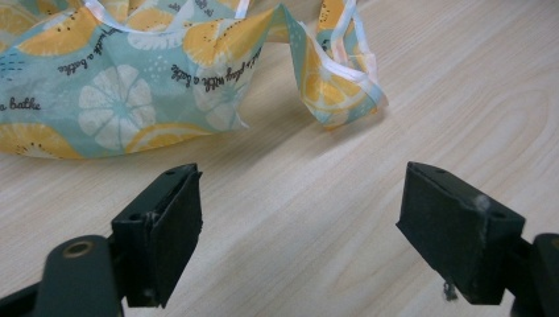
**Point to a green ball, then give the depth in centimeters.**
no green ball visible

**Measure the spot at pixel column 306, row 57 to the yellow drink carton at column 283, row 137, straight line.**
no yellow drink carton in this image

